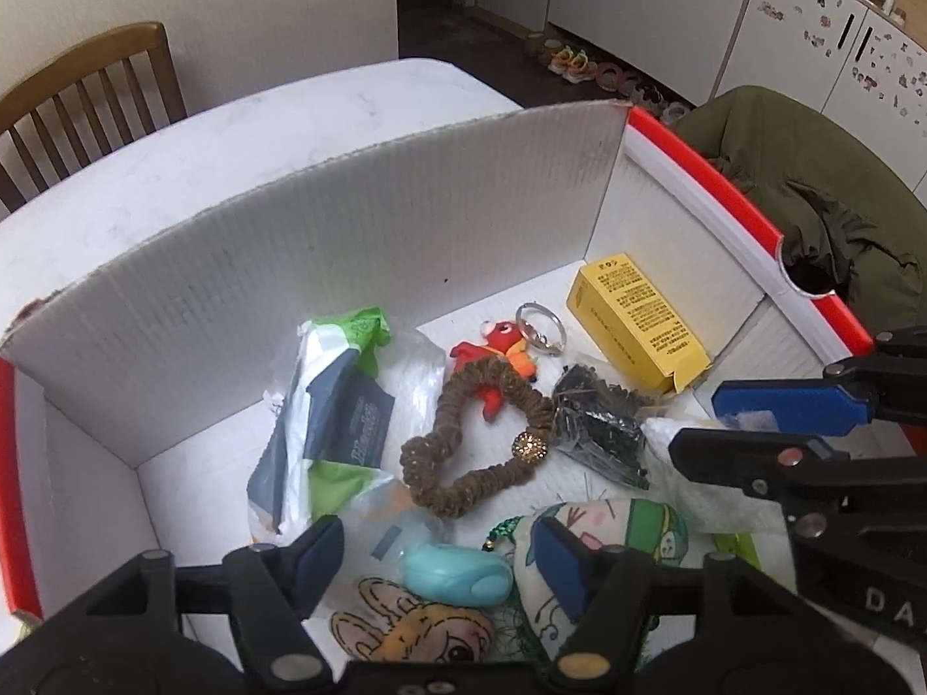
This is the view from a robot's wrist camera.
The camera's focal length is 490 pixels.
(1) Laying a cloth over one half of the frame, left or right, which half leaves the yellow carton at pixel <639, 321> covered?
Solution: right
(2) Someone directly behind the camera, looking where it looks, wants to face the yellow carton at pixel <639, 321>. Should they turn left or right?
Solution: right
